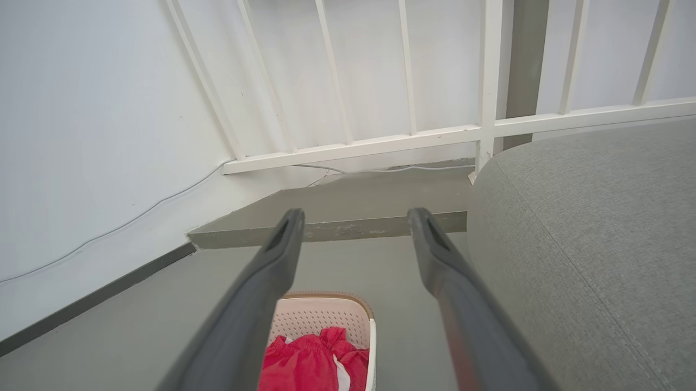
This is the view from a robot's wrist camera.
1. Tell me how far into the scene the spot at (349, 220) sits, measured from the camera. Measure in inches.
31.8 inches
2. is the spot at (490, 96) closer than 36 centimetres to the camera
No
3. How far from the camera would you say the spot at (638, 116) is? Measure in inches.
25.8 inches
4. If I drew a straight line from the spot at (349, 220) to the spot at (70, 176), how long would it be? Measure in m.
0.790 metres
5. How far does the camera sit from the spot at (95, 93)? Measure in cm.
68.0 centimetres
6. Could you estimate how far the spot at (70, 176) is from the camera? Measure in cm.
70.5 centimetres
